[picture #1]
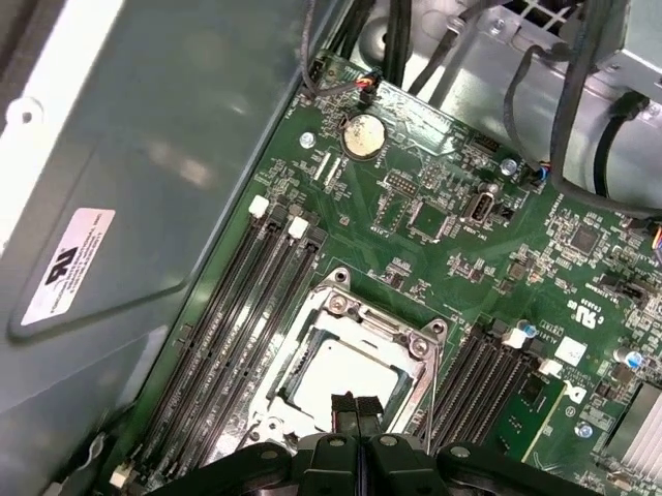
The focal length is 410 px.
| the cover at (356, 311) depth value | 20.4 centimetres |
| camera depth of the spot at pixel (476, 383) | 20.5 centimetres |
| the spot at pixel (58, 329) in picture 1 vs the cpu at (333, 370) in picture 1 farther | the cpu at (333, 370) in picture 1 |
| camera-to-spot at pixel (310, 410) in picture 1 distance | 20.3 centimetres |
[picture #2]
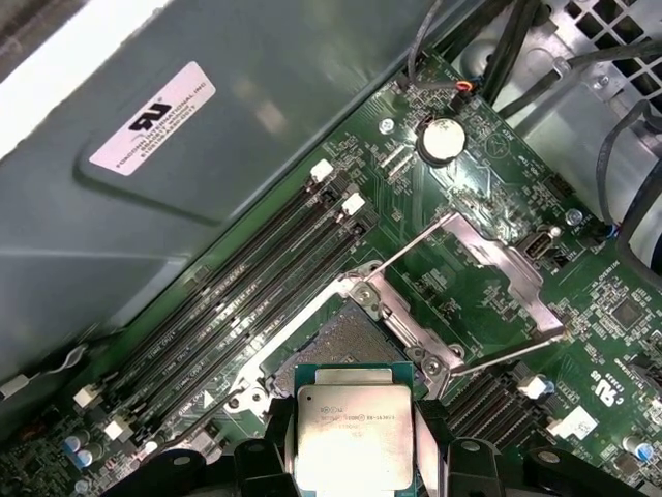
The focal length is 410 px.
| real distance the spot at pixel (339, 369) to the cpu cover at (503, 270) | 9.9 centimetres |
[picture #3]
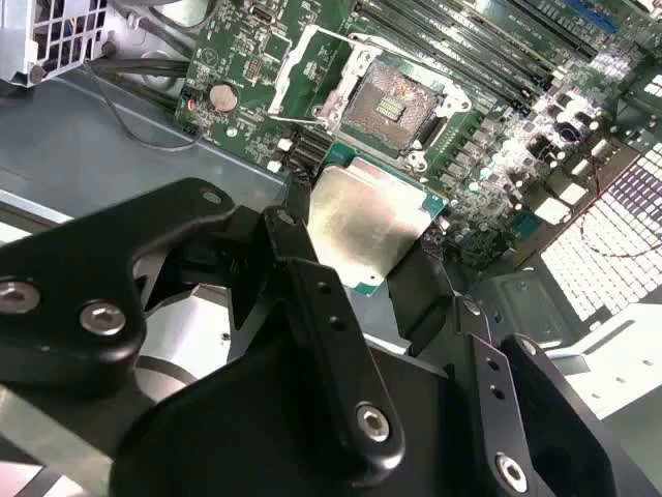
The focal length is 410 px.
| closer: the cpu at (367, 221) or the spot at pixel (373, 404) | the spot at pixel (373, 404) |
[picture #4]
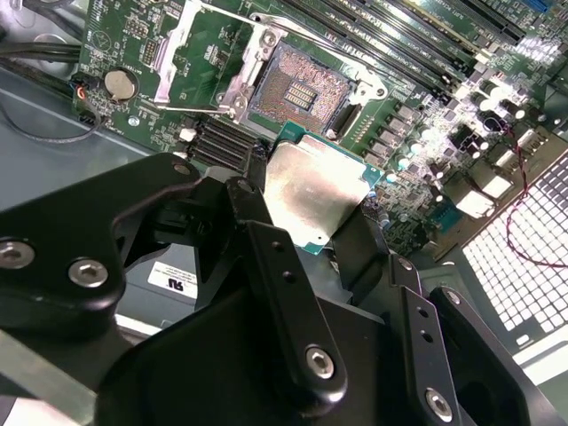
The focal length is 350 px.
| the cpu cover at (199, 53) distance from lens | 23.0 centimetres |
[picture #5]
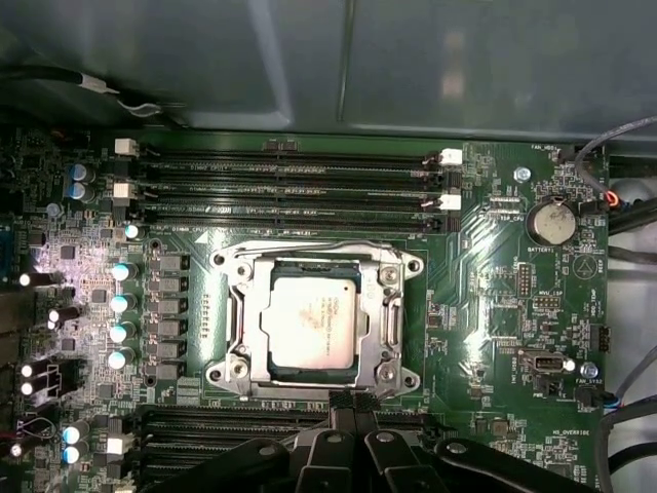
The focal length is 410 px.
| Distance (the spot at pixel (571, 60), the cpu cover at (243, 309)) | 16.0 centimetres |
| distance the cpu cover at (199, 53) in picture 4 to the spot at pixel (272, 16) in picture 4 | 5.3 centimetres |
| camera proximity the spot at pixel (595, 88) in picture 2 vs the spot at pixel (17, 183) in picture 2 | the spot at pixel (17, 183) in picture 2 |
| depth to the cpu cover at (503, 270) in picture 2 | 19.8 centimetres |
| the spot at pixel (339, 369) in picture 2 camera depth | 15.1 centimetres |
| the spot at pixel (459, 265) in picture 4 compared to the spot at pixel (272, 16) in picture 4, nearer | the spot at pixel (272, 16) in picture 4 |
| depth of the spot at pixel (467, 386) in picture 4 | 9.5 centimetres |
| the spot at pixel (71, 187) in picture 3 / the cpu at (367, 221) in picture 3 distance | 18.0 centimetres |
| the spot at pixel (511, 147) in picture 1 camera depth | 21.3 centimetres |
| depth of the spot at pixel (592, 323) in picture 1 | 20.8 centimetres |
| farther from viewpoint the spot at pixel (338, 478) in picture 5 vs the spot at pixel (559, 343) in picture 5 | the spot at pixel (559, 343) in picture 5 |
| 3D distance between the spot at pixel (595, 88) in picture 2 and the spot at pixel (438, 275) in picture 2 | 13.0 centimetres |
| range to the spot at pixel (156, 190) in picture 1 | 12.2 centimetres |
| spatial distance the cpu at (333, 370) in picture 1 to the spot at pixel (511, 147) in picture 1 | 14.7 centimetres |
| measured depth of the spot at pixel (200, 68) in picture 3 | 29.4 centimetres |
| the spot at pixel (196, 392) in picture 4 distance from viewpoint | 5.7 centimetres |
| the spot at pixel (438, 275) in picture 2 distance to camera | 19.9 centimetres |
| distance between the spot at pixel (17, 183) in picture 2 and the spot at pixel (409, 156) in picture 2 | 16.2 centimetres |
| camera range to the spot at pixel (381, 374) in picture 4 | 7.8 centimetres |
